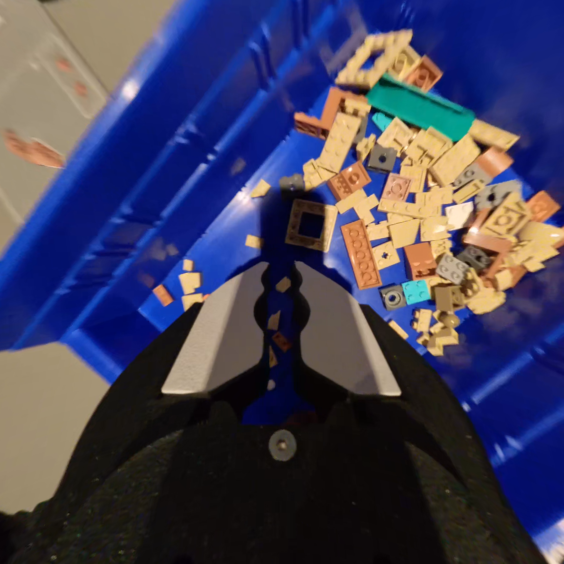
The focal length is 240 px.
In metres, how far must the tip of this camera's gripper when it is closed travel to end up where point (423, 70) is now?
0.147

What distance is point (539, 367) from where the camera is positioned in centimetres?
11.7

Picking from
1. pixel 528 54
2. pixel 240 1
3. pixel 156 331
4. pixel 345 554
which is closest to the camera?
pixel 345 554

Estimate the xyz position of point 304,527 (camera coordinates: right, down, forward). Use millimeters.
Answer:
(4, 41, 40)

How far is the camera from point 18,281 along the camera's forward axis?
0.096 m

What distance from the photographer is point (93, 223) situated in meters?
0.101

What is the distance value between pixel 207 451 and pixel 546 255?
22.0cm

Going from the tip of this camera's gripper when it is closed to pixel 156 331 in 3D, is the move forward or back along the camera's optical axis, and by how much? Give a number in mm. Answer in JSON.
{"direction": "forward", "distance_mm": 48}

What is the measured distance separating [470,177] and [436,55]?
0.073 m

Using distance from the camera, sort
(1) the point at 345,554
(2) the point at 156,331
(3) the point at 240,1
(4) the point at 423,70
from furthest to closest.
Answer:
1. (2) the point at 156,331
2. (4) the point at 423,70
3. (3) the point at 240,1
4. (1) the point at 345,554

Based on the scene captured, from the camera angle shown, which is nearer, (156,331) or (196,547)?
(196,547)

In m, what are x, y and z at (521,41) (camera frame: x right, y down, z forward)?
(0.109, -0.110, 0.108)

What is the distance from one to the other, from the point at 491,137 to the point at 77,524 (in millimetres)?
230

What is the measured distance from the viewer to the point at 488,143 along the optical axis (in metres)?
0.145

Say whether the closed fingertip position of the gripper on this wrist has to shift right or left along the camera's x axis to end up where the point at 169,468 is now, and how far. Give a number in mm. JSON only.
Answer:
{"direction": "left", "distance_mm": 22}

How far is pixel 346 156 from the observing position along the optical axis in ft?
0.507

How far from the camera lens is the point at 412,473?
0.151 ft

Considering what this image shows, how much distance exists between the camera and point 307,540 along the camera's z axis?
0.126 ft

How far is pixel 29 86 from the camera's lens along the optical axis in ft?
0.583

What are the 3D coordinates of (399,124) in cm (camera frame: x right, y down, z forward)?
(7.5, -9.9, 14.9)

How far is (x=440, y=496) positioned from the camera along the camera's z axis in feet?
0.142

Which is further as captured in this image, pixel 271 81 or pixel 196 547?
pixel 271 81

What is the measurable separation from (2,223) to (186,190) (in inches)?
7.67

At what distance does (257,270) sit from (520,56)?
0.528ft

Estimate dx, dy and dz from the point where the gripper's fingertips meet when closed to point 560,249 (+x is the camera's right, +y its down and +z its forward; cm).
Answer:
(18.1, -1.1, 0.9)

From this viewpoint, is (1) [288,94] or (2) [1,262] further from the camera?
(1) [288,94]

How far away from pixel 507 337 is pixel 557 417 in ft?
0.159
